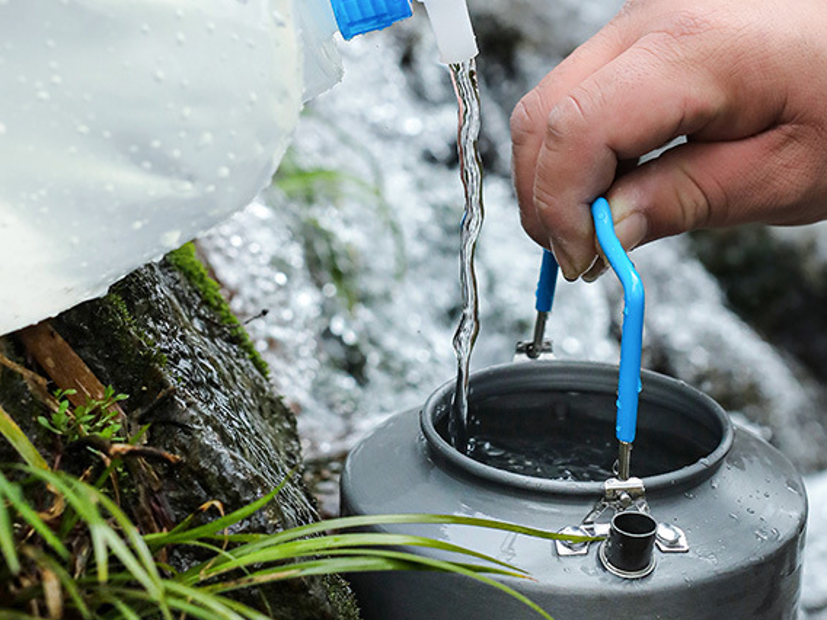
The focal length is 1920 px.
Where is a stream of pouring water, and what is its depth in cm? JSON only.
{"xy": [469, 236], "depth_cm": 61.1}
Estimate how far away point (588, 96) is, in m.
0.583
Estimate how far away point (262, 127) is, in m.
0.557
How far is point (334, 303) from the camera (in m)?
0.962
